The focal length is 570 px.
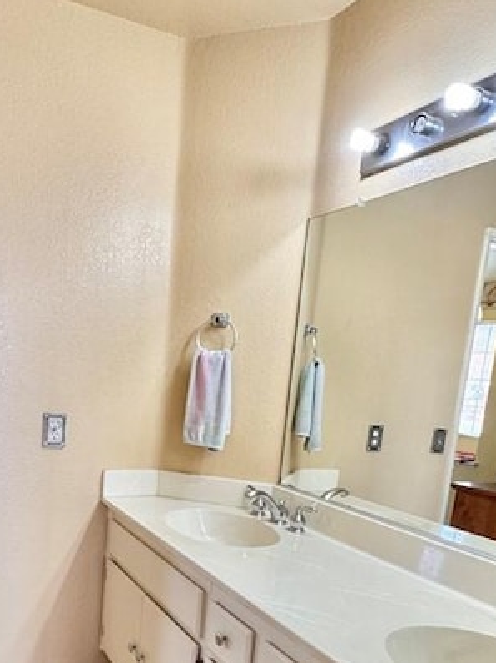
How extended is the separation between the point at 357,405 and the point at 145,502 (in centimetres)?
82

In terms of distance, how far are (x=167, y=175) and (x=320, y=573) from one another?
4.88 ft

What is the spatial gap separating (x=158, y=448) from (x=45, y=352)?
1.88 feet

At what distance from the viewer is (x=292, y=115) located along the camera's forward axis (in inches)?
86.4

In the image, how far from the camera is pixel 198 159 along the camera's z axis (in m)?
2.21

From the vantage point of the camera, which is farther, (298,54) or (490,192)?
(298,54)

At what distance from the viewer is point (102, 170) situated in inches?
81.7

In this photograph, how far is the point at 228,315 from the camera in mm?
2146

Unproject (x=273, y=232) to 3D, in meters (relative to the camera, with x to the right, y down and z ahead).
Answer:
(0.07, -0.31, 2.18)

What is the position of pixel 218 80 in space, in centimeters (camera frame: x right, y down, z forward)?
(-13, -82, 223)

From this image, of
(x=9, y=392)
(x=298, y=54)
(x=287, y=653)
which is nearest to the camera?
(x=287, y=653)

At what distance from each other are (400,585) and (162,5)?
1.91 meters

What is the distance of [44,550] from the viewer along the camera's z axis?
1.88 metres

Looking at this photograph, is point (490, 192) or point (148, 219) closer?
point (490, 192)

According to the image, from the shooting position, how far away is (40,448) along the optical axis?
6.21 feet

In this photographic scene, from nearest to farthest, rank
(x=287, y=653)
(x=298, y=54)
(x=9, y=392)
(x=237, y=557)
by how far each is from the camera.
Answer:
(x=287, y=653), (x=237, y=557), (x=9, y=392), (x=298, y=54)

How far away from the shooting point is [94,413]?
6.58ft

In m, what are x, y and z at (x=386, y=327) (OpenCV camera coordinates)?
(0.41, 0.02, 1.92)

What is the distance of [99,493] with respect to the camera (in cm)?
201

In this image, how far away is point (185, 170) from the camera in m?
2.22

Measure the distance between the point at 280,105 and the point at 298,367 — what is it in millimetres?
877

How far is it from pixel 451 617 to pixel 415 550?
0.29 m
